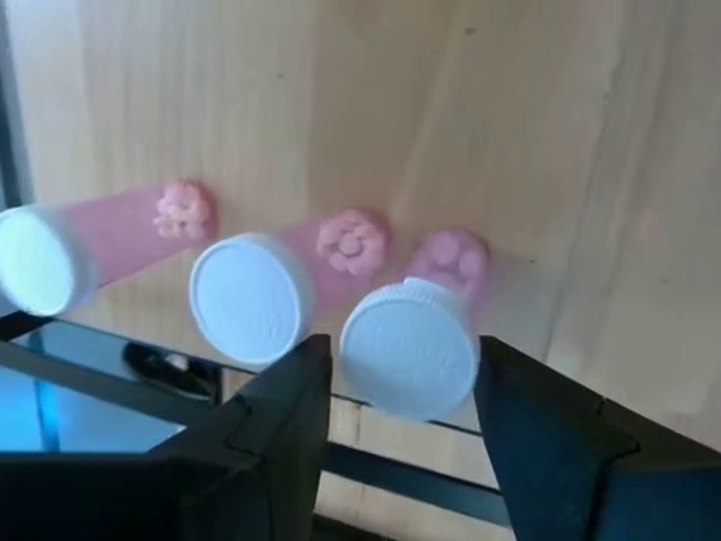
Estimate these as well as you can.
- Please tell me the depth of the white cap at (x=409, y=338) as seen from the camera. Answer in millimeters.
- Roughly 88 millimeters.
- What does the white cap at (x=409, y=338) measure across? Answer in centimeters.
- About 2.5 centimeters.
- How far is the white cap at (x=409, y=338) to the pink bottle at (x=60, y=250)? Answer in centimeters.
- Roughly 8.2 centimeters in a straight line.
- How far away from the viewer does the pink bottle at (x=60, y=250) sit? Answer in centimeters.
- 11.0 centimeters or so.
